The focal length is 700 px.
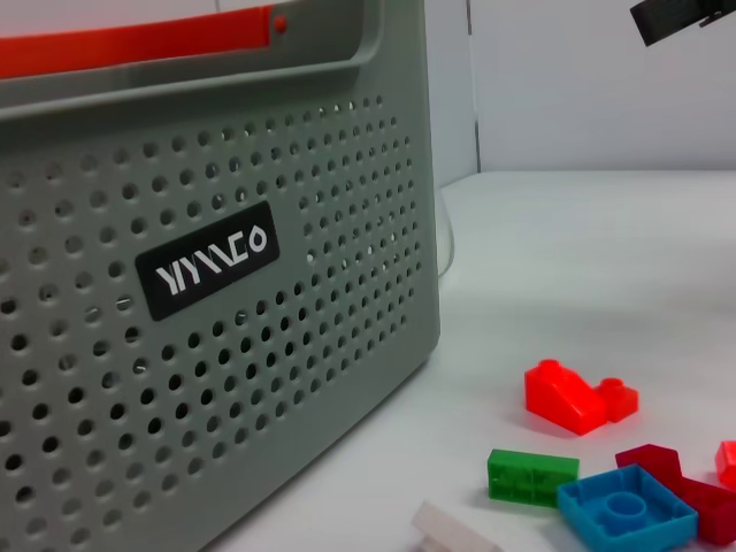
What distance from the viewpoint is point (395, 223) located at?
319mm

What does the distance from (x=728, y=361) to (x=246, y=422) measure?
23.7 cm

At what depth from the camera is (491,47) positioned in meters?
0.838

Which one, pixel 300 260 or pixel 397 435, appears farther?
pixel 397 435

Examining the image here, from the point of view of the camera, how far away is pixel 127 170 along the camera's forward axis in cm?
20.2

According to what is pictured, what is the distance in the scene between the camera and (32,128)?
0.177 m

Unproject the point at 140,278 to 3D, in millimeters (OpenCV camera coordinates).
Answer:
(-65, -1, 209)

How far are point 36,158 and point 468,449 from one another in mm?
200

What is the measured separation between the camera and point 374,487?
277mm

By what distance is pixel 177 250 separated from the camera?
0.218 meters

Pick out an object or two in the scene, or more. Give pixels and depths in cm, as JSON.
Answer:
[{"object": "bin wall", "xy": [208, 334], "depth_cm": 23.0}]

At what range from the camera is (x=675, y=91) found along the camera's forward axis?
0.747 m

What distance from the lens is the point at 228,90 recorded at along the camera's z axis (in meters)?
0.221

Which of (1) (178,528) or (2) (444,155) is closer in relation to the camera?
(1) (178,528)

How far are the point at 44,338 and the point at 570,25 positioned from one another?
735mm

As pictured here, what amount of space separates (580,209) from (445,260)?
21.2cm

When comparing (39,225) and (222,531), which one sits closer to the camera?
(39,225)

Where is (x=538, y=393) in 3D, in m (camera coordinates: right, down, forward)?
(0.078, 0.050, 0.309)
